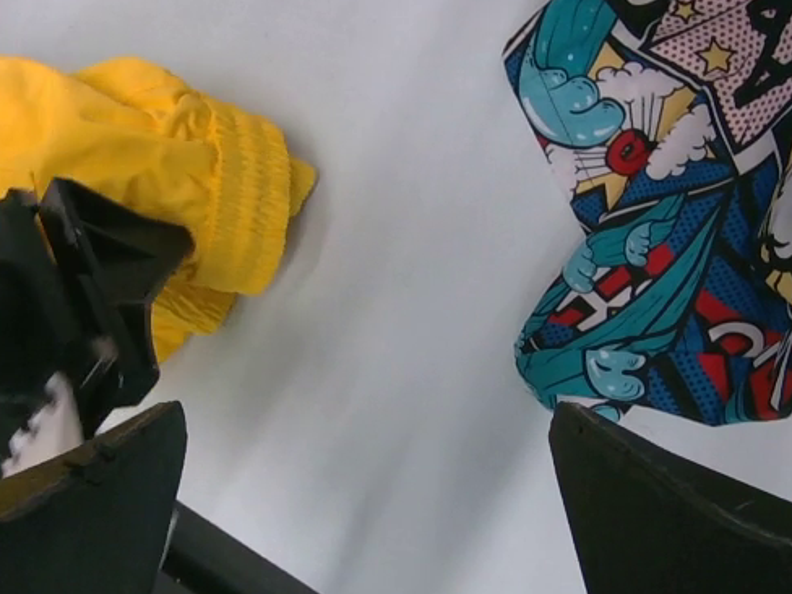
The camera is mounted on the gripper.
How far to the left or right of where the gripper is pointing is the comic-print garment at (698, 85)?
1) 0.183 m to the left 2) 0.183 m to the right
2) 0.183 m to the right
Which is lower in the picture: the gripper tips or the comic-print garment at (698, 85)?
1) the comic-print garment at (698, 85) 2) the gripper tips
2) the gripper tips
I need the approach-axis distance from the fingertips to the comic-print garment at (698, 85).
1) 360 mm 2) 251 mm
2) 251 mm
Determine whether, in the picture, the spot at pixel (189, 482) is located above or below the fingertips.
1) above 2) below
2) below
